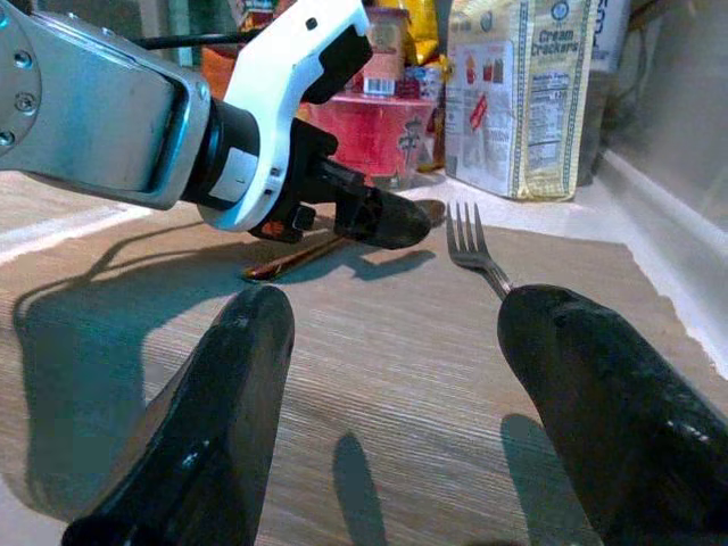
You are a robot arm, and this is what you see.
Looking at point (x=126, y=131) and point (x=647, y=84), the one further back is point (x=647, y=84).
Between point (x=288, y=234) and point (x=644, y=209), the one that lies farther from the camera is point (x=644, y=209).
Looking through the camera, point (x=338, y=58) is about 20.3 cm away.
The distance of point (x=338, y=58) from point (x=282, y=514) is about 19.7 cm.
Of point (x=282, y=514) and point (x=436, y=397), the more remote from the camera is point (x=282, y=514).
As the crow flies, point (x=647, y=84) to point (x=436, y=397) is 47.5 cm.
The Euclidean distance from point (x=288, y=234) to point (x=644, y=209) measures 29.4 cm.
